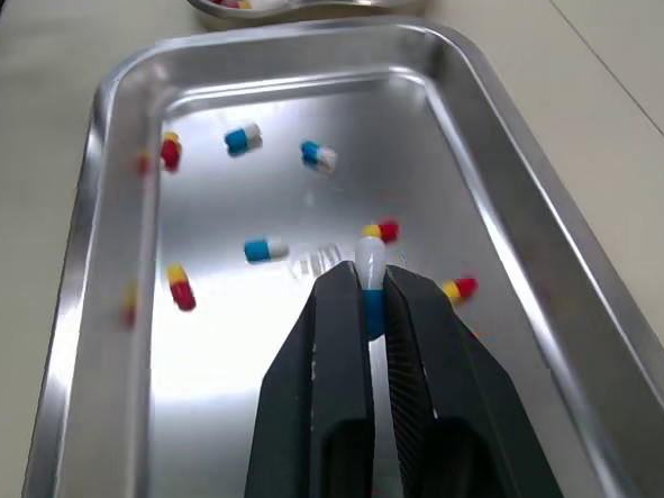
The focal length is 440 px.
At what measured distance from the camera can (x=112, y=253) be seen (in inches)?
7.33

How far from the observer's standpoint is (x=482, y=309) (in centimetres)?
18.8

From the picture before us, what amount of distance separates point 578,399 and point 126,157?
231 millimetres

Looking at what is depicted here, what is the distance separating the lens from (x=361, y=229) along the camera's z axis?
21.1cm

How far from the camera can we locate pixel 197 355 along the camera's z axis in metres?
0.178

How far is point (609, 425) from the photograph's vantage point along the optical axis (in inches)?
6.14

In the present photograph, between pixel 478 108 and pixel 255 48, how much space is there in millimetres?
131

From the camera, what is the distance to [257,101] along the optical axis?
0.858ft

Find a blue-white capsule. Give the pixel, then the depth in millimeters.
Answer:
(369,261), 101 millimeters

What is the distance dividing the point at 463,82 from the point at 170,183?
168 millimetres

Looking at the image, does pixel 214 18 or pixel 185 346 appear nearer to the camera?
pixel 185 346

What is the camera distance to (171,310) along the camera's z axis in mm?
188

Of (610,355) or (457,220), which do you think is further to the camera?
(457,220)

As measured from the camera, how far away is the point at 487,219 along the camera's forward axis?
0.212 meters

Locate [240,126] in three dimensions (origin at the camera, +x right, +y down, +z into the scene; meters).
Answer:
(-0.052, -0.070, 0.251)

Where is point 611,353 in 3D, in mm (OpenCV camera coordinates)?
(102, 38, 157)

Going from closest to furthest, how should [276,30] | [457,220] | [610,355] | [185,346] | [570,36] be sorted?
[610,355] → [185,346] → [457,220] → [276,30] → [570,36]

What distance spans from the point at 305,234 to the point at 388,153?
0.069m
